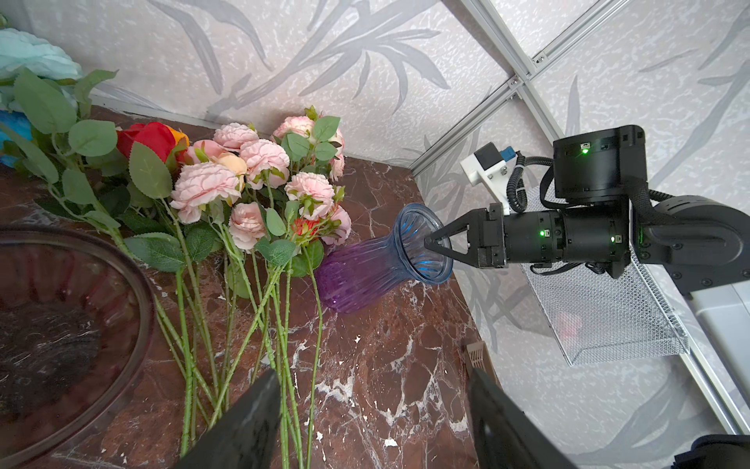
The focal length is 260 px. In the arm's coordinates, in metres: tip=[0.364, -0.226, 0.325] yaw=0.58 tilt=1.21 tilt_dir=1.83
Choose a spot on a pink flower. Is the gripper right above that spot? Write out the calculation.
Pink flower: pixel (207, 181)
Going straight down, the gripper lands at: (194, 422)
Error right in the picture ~ -0.077 m (measured in the arm's xy plane; from this camera angle, the point appears right of the landing spot)
Error up in the picture ~ 0.206 m
Picture right, in the arm's axes = (cos(yaw), sin(yaw)) = (cos(0.58), sin(0.58)) = (0.836, 0.548)
Picture up, in the arm's axes = (-sin(yaw), cos(yaw)) = (-0.548, 0.836)
Move = error right * picture right + error up * picture up = -0.077 * (0.836, 0.548) + 0.206 * (-0.548, 0.836) = (-0.177, 0.130) m
Goal = tip + move = (0.364, -0.226) + (-0.177, 0.130) = (0.187, -0.096) m
Length of the move = sqrt((-0.177)**2 + 0.130**2) = 0.220 m
Lined up (within 0.02 m)? 0.220 >= 0.02, so no
